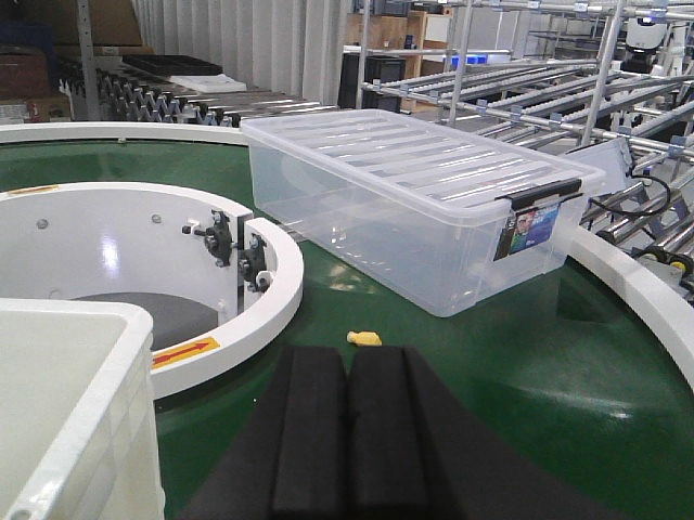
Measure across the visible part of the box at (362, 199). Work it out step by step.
True size ≈ 59.0 cm
Edge pixels: (252, 169), (565, 254)
Size in the image = sqrt((565 - 252)^2 + (254 - 169)^2) = 324 px
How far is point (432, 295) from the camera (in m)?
0.74
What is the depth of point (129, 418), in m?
0.29
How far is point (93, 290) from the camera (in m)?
1.04
